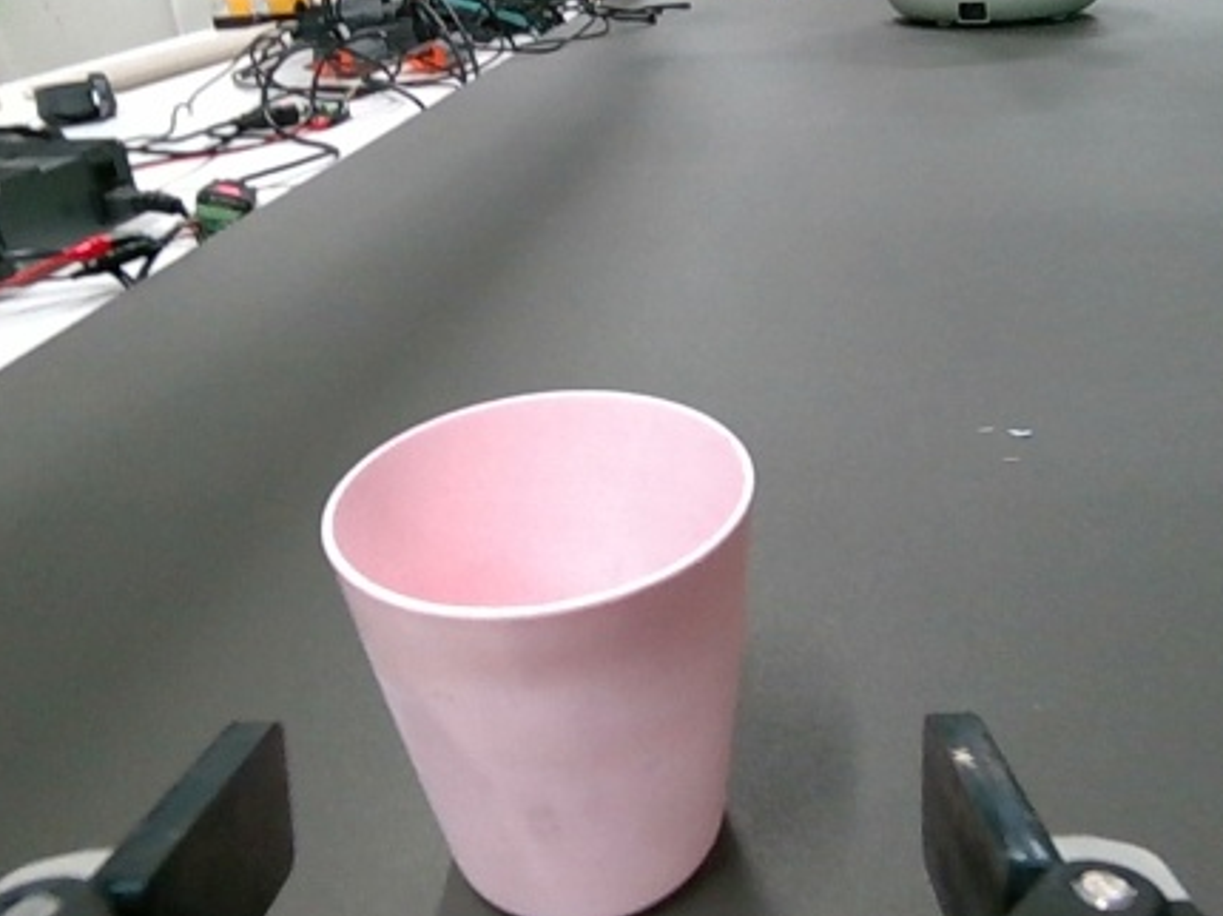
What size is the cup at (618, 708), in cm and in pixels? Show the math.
Physical size: about 10.1 cm
Endpoints: (496, 402), (687, 881)
Apparent size = sqrt((687 - 496)^2 + (881 - 402)^2) = 516 px
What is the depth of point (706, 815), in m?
0.211
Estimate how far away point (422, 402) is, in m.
0.429
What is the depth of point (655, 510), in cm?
23.0
